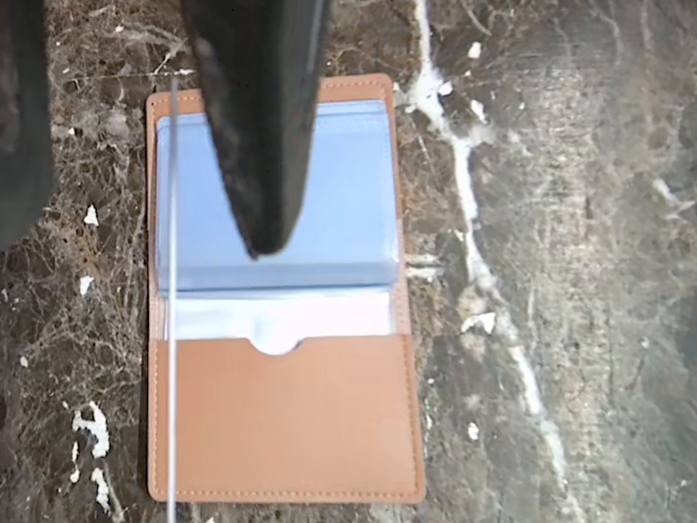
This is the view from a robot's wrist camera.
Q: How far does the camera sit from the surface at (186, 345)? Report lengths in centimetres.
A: Roughly 26.8 cm.
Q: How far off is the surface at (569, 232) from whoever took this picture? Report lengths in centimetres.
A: I'd say 29.5 cm.
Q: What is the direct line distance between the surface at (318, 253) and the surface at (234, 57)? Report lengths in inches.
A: Estimated: 8.3 in.
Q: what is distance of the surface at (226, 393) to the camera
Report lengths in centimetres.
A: About 26.6 cm from the camera.
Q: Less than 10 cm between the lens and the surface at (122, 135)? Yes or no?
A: no
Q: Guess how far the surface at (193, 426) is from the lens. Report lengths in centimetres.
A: It's 26.2 cm away.
